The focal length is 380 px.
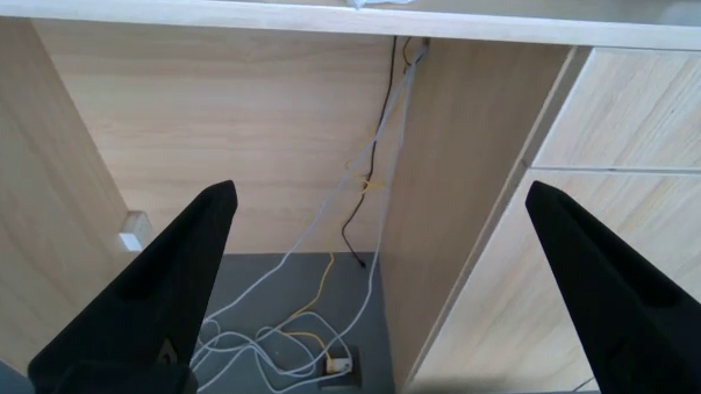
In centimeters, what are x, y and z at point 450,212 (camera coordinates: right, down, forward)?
(16.8, 2.7, 63.5)

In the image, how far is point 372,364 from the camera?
43.26 inches

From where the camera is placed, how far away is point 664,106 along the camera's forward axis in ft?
1.187

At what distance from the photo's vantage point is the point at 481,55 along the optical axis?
0.529 metres

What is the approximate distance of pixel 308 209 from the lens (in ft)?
3.872

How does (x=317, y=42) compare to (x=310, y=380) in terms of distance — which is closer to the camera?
(x=317, y=42)

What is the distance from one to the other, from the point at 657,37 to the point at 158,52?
0.841 metres

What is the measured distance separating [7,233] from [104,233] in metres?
0.281

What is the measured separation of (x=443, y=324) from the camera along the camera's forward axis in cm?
67.5

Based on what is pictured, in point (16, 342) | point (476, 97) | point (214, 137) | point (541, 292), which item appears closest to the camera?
point (476, 97)

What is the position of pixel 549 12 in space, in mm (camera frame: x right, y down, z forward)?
(160, -148, 313)

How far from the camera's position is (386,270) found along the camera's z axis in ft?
3.820

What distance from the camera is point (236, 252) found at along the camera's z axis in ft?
4.304

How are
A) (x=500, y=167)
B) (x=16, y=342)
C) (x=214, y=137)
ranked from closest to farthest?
1. (x=500, y=167)
2. (x=16, y=342)
3. (x=214, y=137)

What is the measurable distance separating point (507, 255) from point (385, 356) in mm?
712

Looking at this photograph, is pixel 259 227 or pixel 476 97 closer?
pixel 476 97

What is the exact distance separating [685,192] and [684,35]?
0.736 ft

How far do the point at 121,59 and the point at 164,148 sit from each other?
232 mm

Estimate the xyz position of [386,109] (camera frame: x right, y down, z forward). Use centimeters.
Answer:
(9.0, -20.3, 92.8)

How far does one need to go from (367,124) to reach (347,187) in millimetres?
219

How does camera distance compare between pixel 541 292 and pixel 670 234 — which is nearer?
pixel 670 234

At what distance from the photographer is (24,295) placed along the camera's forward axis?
77.4 centimetres

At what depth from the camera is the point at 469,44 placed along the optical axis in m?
0.573
